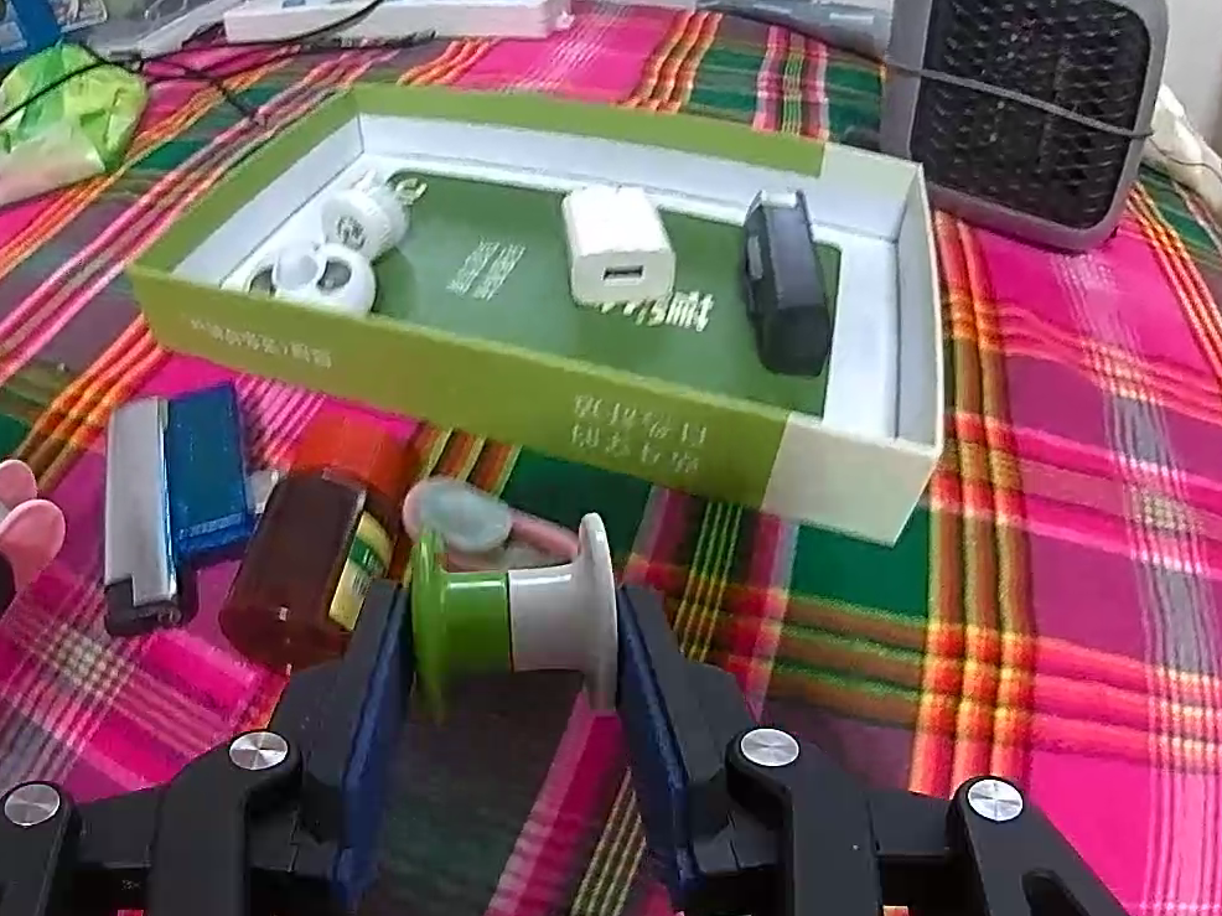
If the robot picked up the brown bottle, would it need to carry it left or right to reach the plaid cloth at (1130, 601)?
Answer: right
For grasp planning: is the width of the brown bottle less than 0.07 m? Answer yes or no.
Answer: Yes
